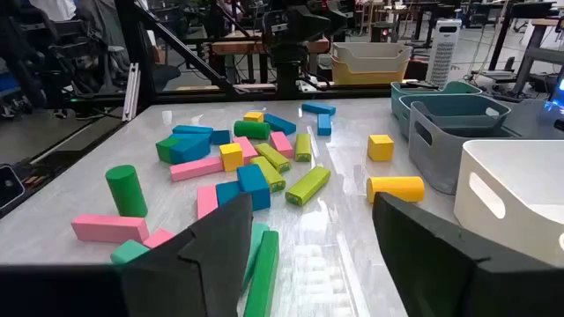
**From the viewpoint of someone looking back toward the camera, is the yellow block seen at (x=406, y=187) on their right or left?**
left

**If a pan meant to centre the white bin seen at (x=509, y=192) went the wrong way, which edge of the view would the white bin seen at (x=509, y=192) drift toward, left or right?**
right

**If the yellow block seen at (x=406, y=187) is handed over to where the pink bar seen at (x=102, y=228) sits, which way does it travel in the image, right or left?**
left

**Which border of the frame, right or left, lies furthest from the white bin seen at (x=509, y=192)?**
left

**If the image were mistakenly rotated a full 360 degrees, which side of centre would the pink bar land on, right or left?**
left

